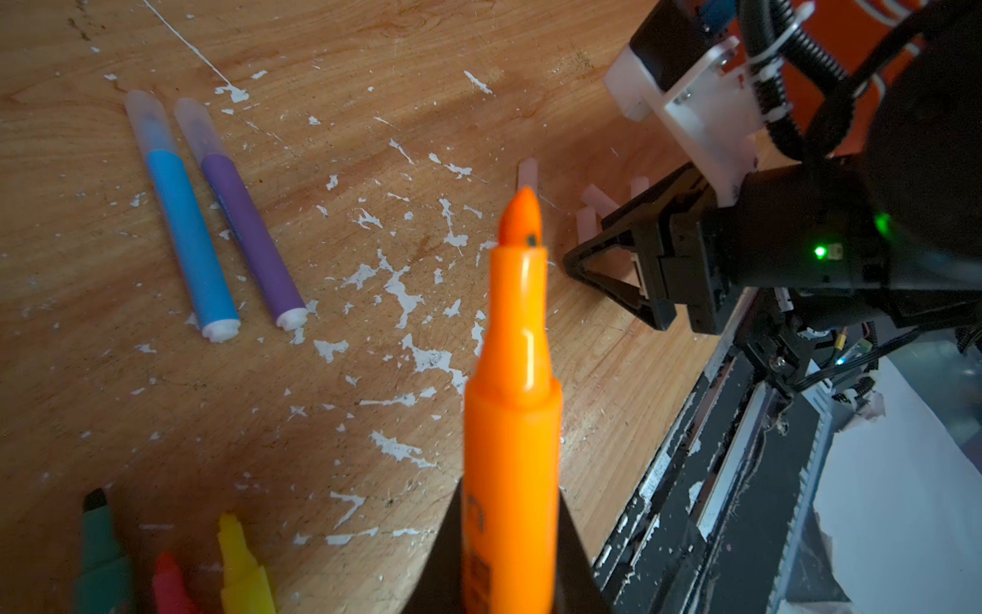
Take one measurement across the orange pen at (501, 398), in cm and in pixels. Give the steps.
Actual span ~ 1.5 cm
Opposite edges: (464, 397), (562, 400)
Span in the image = sqrt((562 - 464)**2 + (400 - 397)**2) = 98 px
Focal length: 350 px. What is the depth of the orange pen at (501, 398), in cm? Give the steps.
Depth = focal length * actual span / span in the image = 350 * 1.5 / 98 = 5.4 cm
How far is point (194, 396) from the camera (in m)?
0.161
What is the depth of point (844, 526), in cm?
28.2
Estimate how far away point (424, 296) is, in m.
0.217
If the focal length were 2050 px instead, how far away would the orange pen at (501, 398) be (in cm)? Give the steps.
Depth = focal length * actual span / span in the image = 2050 * 1.5 / 98 = 31.4 cm
